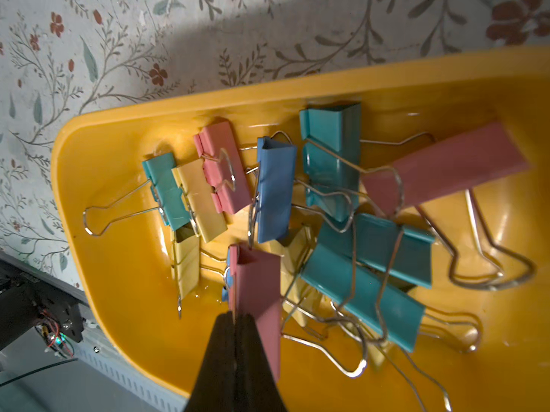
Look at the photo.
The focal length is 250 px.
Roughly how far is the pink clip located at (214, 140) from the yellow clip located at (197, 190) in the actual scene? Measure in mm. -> 35 mm.
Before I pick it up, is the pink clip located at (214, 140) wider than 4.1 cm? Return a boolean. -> False
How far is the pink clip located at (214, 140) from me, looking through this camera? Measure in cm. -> 14.6 cm.
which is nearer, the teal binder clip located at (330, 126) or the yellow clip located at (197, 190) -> The teal binder clip.
